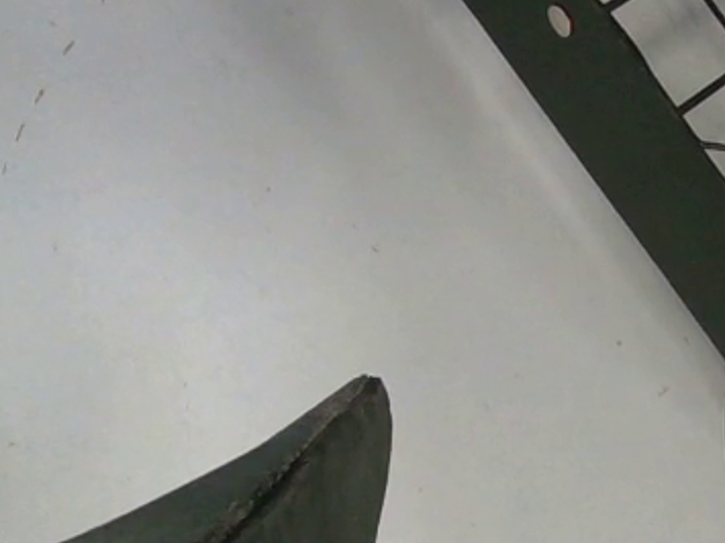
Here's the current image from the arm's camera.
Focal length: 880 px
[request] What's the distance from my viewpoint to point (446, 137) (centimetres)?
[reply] 26.2 cm
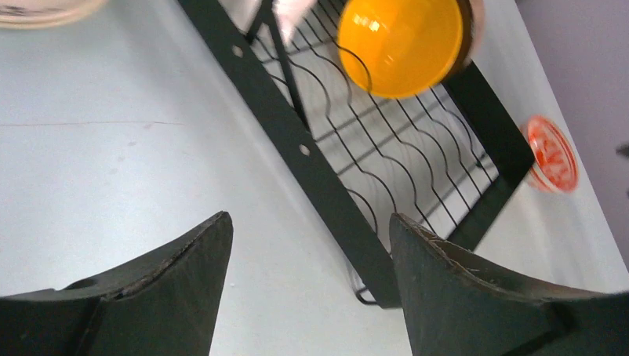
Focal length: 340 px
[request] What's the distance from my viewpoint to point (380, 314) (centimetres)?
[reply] 31.6 cm
